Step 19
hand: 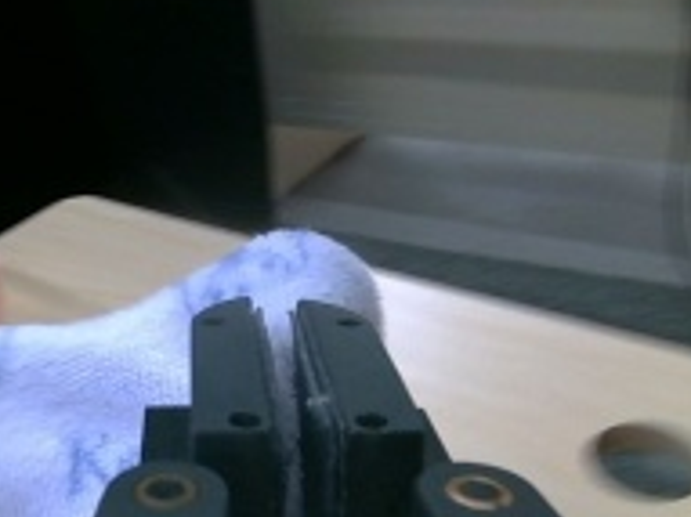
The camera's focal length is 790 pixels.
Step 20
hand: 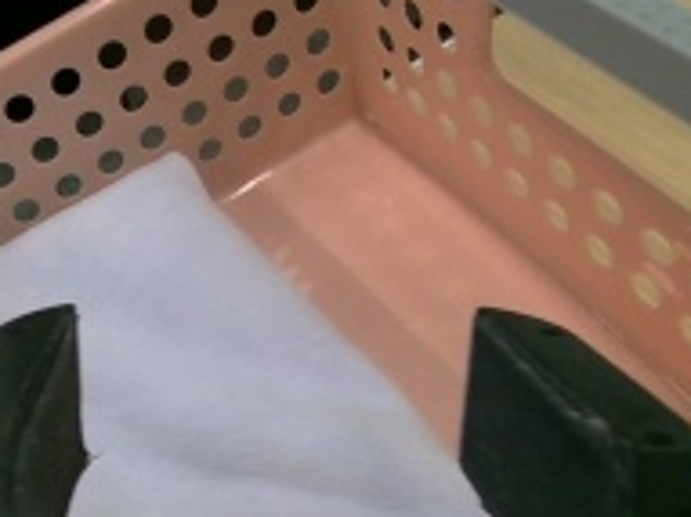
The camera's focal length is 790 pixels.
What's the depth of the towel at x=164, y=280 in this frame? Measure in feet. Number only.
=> 0.7
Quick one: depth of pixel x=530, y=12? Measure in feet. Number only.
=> 0.6
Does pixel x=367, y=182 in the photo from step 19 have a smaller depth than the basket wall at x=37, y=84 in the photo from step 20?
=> No
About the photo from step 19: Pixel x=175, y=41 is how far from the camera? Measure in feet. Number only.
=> 4.6
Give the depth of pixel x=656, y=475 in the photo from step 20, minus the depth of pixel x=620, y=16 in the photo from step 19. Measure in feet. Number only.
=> -4.4
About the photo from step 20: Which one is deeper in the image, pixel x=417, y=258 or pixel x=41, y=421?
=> pixel x=417, y=258
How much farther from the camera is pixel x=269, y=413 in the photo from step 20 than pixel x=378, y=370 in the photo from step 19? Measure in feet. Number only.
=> 0.3
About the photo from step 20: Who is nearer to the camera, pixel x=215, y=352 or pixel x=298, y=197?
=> pixel x=215, y=352
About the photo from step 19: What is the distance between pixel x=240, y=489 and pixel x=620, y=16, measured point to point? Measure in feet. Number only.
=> 4.8
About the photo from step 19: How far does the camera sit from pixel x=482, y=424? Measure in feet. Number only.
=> 1.4
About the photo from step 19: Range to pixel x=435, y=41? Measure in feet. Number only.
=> 5.2
